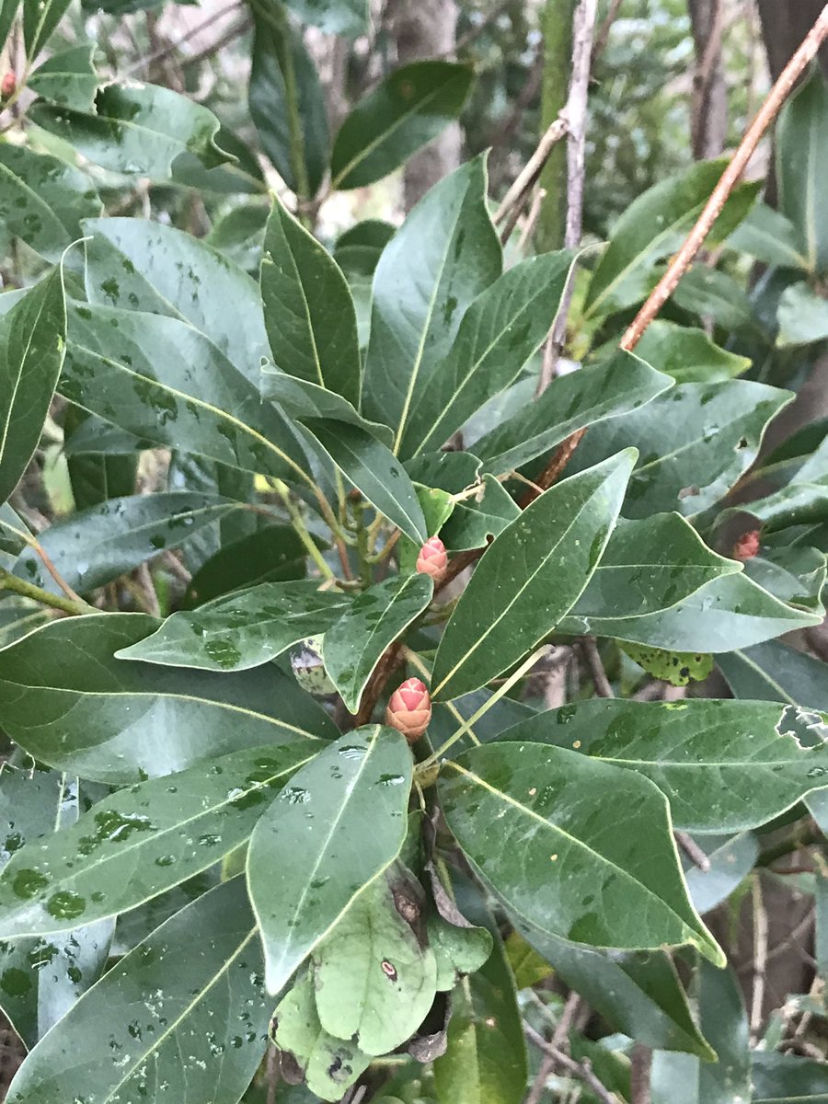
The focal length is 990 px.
Tell me how wide the reddish bud scale @ <409, 710> is.
About 12 mm, judging by the image.
What's the span of the reddish bud scale @ <409, 710> along its longest direction?
I'd guess 17 mm.
Not the pixel distance, the real one: how far is the green leaf @ <426, 292> from the reddish bud scale @ <409, 710>?
I'd say 146 mm.
Which one is more distant from the lens: the reddish bud scale @ <409, 710> or the green leaf @ <426, 292>?
I think the green leaf.
